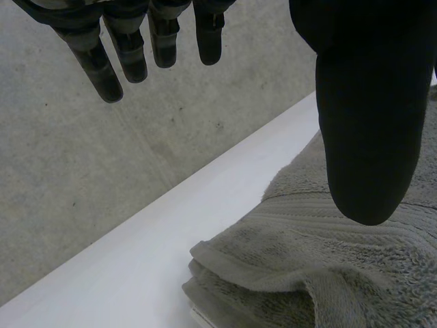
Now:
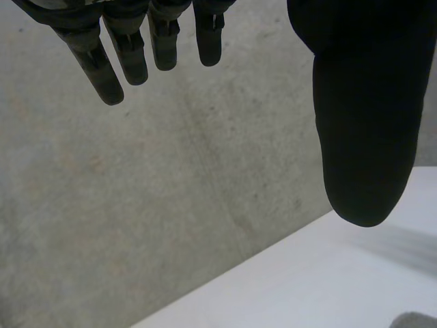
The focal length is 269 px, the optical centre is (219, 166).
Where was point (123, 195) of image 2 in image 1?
[9, 128]
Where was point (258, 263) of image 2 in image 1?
[183, 187]
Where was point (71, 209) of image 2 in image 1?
out of view
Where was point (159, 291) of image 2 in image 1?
[74, 233]
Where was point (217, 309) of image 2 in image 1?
[137, 232]
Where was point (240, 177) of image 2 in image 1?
[151, 100]
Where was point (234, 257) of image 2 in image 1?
[158, 187]
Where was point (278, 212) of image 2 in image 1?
[199, 136]
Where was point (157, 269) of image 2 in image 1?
[68, 209]
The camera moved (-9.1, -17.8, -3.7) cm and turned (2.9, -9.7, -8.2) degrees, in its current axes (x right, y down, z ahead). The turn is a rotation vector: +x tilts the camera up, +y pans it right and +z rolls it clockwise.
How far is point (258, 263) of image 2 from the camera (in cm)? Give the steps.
In image 1: (183, 187)
Lens distortion: small
With the camera's turn undone = (183, 187) rotated by (-2.9, 9.7, 8.2) degrees = (225, 198)
Disparity in y = 198 - 263 = -65 px
Pixels from centre = 198 - 166 = 32 px
Depth = (focal length · move down - pixels from centre · move ahead) / disparity = (269 · (-17.8) - 32 · (-3.7)) / (-65) = (-4788.2 - (-118.4)) / (-65) = -4669.8 / (-65) = 71.8 cm
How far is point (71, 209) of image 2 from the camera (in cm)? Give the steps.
In image 1: out of view, so can't triangulate
Depth ≈ 62.9 cm
